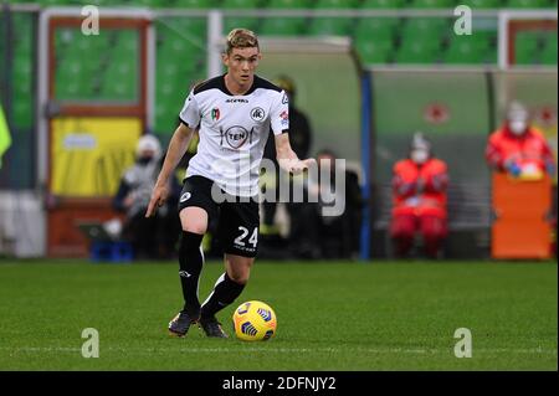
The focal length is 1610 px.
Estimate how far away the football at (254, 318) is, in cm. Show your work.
Edges: (232, 320), (277, 320)
Real size ≈ 27.8 cm
Apparent size = 277 − 232 = 45 px
Distance from the camera = focal length × real size / apparent size = 1610 × 27.8 / 45 = 994.6 cm
